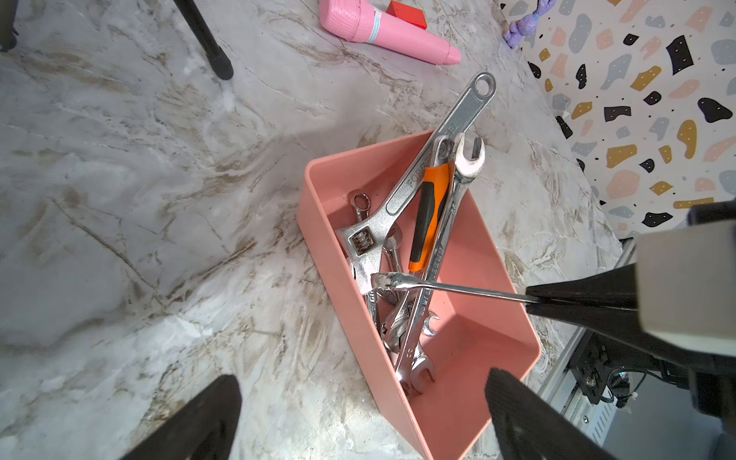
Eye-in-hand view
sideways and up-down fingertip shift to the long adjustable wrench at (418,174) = Right 0.052 m, then up 0.026 m
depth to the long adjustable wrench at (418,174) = 0.249 m
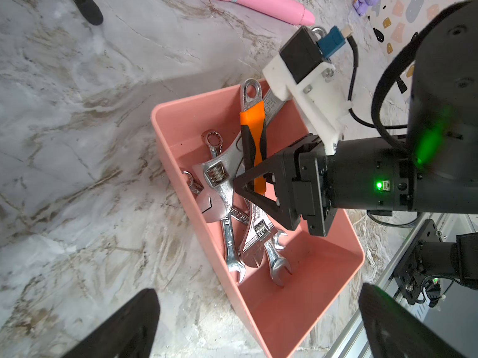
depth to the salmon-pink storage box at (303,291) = 0.249 m
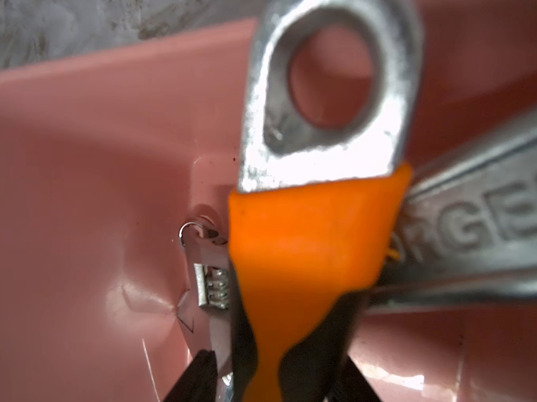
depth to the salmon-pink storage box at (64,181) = 0.090 m
